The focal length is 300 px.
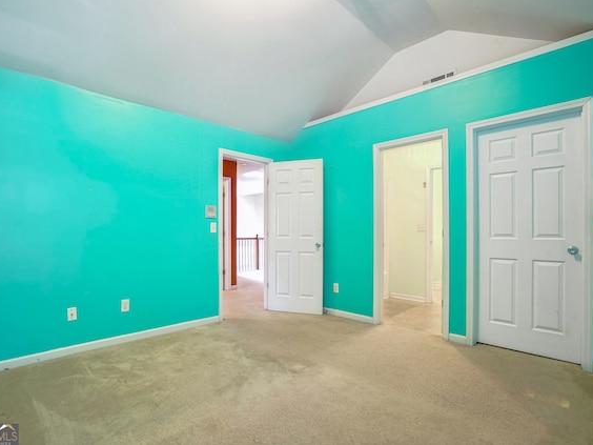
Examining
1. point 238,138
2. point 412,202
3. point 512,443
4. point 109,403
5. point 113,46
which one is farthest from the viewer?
point 412,202

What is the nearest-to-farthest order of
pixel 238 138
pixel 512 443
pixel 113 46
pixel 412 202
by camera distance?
pixel 512 443
pixel 113 46
pixel 238 138
pixel 412 202

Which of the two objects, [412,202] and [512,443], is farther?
[412,202]

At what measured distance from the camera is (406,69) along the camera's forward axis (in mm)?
3519

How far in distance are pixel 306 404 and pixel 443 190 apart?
2361 mm

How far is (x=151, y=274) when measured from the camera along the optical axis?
123 inches

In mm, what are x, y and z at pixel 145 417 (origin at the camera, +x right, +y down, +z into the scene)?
(-886, 1139, 1742)

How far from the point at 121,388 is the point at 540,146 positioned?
3.81 meters

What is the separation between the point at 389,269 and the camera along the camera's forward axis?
4991 millimetres

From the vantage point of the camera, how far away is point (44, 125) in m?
2.51

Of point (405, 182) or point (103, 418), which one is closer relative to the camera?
point (103, 418)

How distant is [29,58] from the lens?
7.60 feet

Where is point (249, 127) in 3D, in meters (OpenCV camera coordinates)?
(-0.61, -1.22, 3.86)

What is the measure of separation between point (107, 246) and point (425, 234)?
13.8ft

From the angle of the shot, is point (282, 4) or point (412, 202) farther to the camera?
point (412, 202)

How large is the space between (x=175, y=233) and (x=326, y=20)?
261 cm

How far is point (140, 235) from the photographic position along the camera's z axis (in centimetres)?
305

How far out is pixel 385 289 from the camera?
4.92 metres

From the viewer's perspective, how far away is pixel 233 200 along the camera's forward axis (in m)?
5.65

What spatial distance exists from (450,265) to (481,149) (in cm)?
115

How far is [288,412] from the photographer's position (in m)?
1.80

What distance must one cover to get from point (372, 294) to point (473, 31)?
2907 millimetres

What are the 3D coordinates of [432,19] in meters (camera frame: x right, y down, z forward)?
(1.35, -2.02, 3.03)
